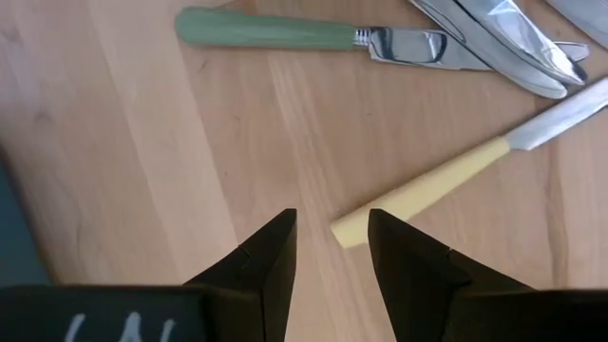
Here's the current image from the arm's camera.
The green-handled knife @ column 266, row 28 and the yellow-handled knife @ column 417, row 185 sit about 122 millimeters from each other.
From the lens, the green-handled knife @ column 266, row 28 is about 168 millimeters away.
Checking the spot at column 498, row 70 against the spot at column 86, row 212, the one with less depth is the spot at column 498, row 70.
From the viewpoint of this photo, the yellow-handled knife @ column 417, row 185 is 176 millimeters away.
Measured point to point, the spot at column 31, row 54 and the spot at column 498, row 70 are 266 millimeters apart.
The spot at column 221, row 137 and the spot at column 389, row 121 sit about 97 millimeters from each other.
